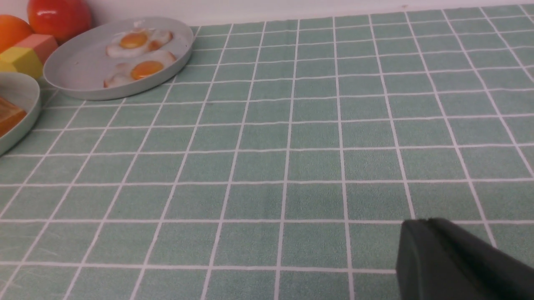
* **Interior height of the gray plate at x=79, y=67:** 1.5 centimetres
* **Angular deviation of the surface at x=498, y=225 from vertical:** 90 deg
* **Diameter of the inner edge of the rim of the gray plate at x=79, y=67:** 17.5 centimetres
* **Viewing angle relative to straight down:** 48 deg
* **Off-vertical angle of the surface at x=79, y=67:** 85 deg
